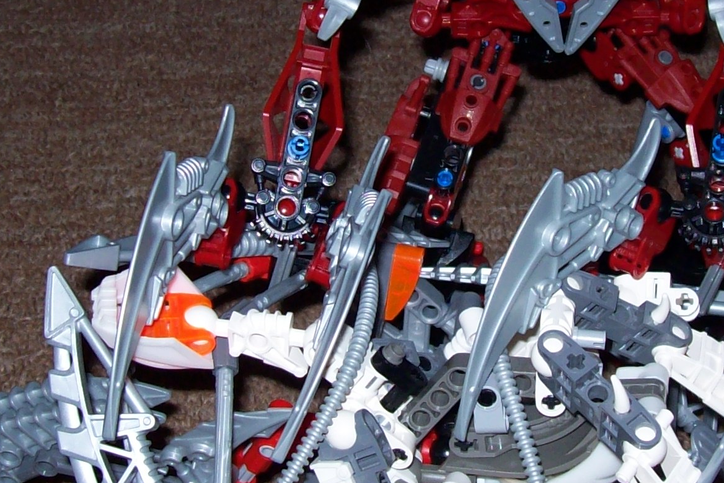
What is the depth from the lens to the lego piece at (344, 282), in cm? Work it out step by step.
Edges: (386, 135), (275, 461)
True span parallel to the image plane: about 9.2 cm
Apparent span = sqrt((386 - 275)^2 + (461 - 135)^2) = 344 px
Focal length: about 1830 px
Depth = focal length * true span / apparent span = 1830 * 9.2 / 344 = 48.9 cm
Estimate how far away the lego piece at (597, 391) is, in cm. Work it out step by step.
Edges: (538, 337), (650, 449)
True span parallel to the image plane: about 4.1 cm
Apparent span = sqrt((650 - 538)^2 + (449 - 337)^2) = 158 px
Depth = focal length * true span / apparent span = 1830 * 4.1 / 158 = 47.5 cm
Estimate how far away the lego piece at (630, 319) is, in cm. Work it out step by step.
Edges: (564, 280), (687, 346)
True span parallel to the image plane: about 4.0 cm
Apparent span = sqrt((687 - 564)^2 + (346 - 280)^2) = 140 px
Depth = focal length * true span / apparent span = 1830 * 4.0 / 140 = 52.3 cm
